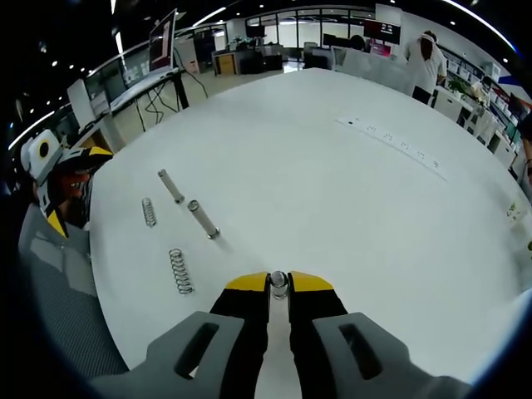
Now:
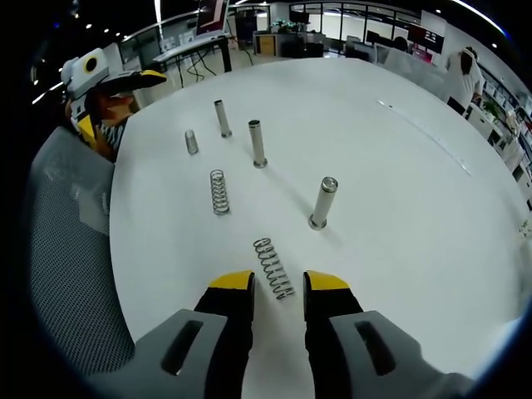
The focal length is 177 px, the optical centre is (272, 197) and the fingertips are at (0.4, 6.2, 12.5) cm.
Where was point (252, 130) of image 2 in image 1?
[194, 213]
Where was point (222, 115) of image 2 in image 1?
[170, 184]
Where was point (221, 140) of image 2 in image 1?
[175, 205]
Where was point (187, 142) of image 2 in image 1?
[144, 211]
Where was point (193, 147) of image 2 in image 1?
[150, 218]
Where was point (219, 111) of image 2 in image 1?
[166, 181]
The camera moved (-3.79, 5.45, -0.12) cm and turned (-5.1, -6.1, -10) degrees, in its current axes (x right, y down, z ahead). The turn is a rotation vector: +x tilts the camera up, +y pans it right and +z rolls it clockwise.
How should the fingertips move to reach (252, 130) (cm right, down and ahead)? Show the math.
In image 1: (194, 213)
Lens distortion: small
Corrected for the turn = (194, 213) rotated by (5.1, 6.1, 10) degrees = (215, 185)
Shift in y = 185 − 130 = 55 px
Pixels from centre = 185 − 197 = -12 px
Depth = (focal length × move down − pixels from centre × move ahead) / shift = (177 × 5.45 − (-12) × (-0.12)) / 55 = (964.65 − 1.44) / 55 = 963.21 / 55 = 17.5 cm
Right of the camera ≈ -2.2 cm
Down from the camera ≈ -7.0 cm
From the fingertips = (right, down, depth) − fingertips = (-2.2, -7.0, 17.5) − (0.4, 6.2, 12.5) = (-2.6, -13.2, 5.0) cm
Between the fingers? no
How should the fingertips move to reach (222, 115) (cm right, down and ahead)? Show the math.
In image 1: (170, 184)
Lens distortion: too large to triangulate
Depth ≈ 21.7 cm
Right of the camera ≈ -6.9 cm
Down from the camera ≈ -11.3 cm
From the fingertips = (right, down, depth) − fingertips = (-6.9, -11.3, 21.7) − (0.4, 6.2, 12.5) = (-7.3, -17.5, 9.2) cm
Between the fingers? no
